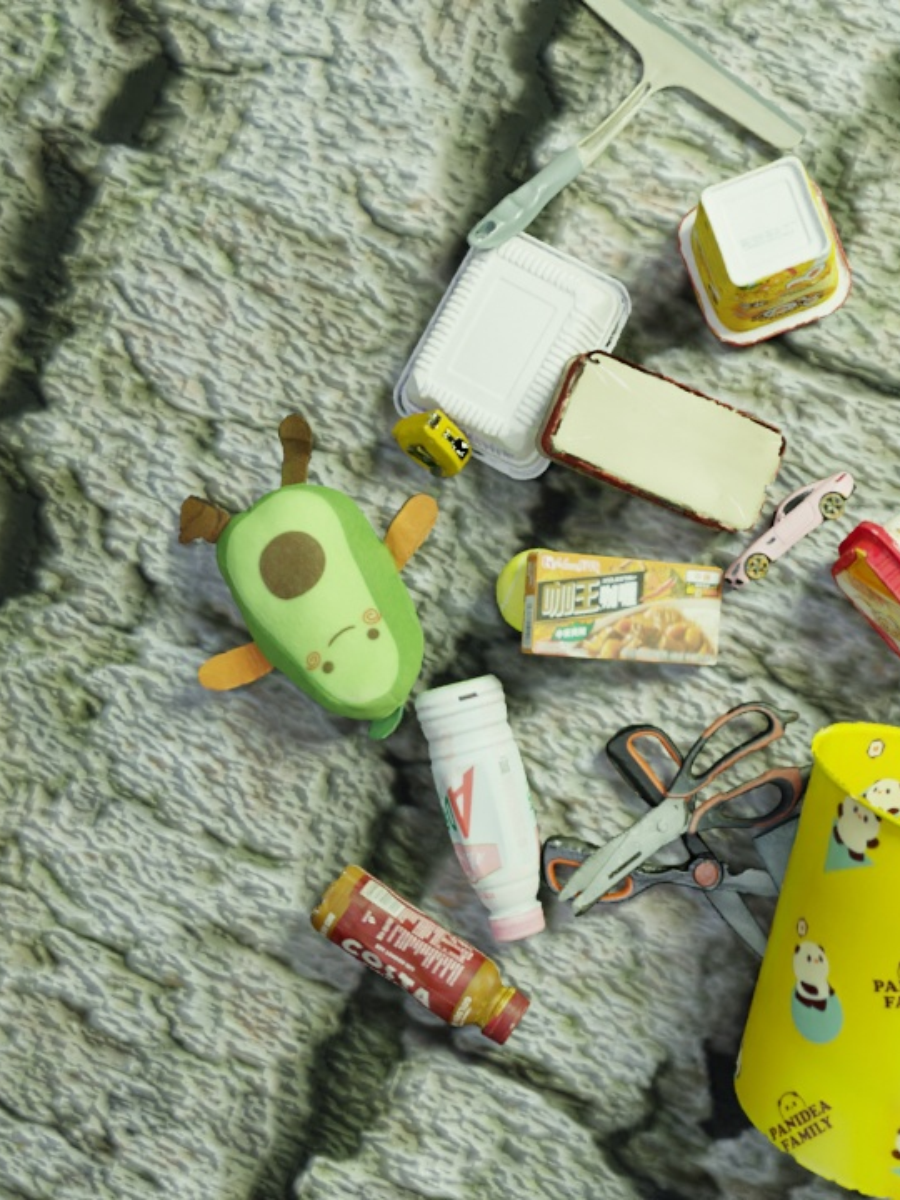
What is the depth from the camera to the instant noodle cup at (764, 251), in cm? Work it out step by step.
Edges: (732, 177), (791, 330)
Actual size across the view ≈ 12.0 cm
Apparent size = √((791 − 732)² + (330 − 177)²) = 164 px
Focal length ≈ 1530 px
Depth = focal length × actual size ÷ apparent size = 1530 × 12.0 ÷ 164 = 112.0 cm
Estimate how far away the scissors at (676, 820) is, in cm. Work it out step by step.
Edges: (553, 884), (801, 772)
Actual size across the view ≈ 20.4 cm
Apparent size = √((801 − 553)² + (884 − 772)²) = 272 px
Depth = focal length × actual size ÷ apparent size = 1530 × 20.4 ÷ 272 = 114.7 cm
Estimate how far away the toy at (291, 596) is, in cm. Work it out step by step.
Edges: (293, 414), (385, 736)
Actual size across the view ≈ 25.5 cm
Apparent size = √((385 − 293)² + (736 − 414)²) = 335 px
Depth = focal length × actual size ÷ apparent size = 1530 × 25.5 ÷ 335 = 116.5 cm
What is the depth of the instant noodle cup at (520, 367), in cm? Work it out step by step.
Edges: (583, 262), (476, 457)
Actual size across the view ≈ 17.0 cm
Apparent size = √((583 − 476)² + (457 − 262)²) = 222 px
Depth = focal length × actual size ÷ apparent size = 1530 × 17.0 ÷ 222 = 117.2 cm
